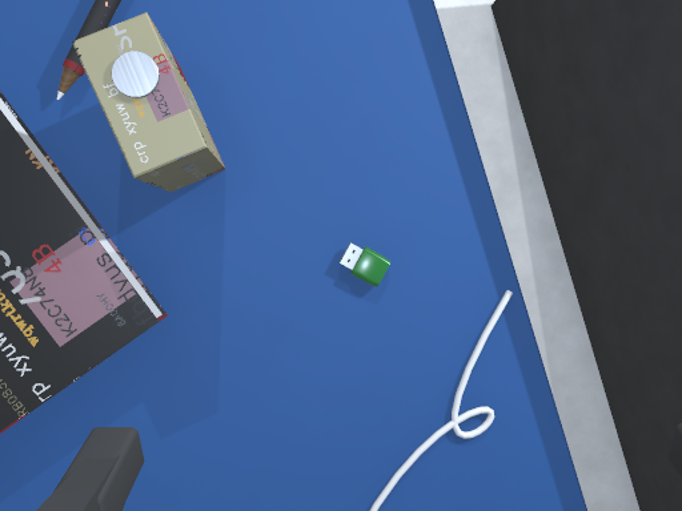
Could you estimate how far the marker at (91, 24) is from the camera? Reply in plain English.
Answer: 32.4 cm or so.
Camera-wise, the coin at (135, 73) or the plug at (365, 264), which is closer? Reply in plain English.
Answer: Pretty sure it's the coin.
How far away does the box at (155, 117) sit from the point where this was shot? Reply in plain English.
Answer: Close to 25.7 cm.
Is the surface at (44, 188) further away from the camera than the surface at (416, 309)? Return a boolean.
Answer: false
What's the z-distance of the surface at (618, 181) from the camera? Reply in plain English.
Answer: I'd say 80.7 cm.
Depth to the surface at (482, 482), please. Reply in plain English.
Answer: That's 36.7 cm.
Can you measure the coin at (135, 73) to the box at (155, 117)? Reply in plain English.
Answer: Estimated: 2.0 cm.
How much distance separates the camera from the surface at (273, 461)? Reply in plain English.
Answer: Depth: 35.4 cm.
